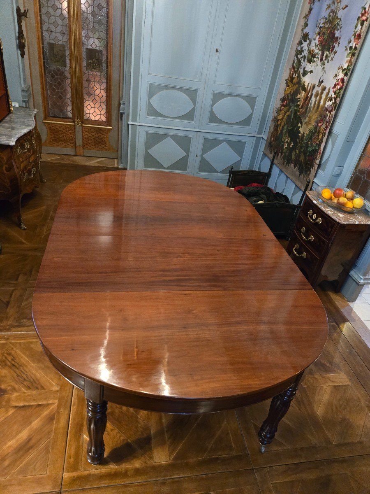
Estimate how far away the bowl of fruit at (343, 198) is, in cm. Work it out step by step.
Edge pixels: (315, 189), (364, 205)
Real size ≈ 41.1 cm
Size in pixels = √((364 - 315)² + (205 - 189)²) = 52 px
Focal length ≈ 340 px
Depth = focal length × real size / size in pixels = 340 × 41.1 / 52 = 268.7 cm
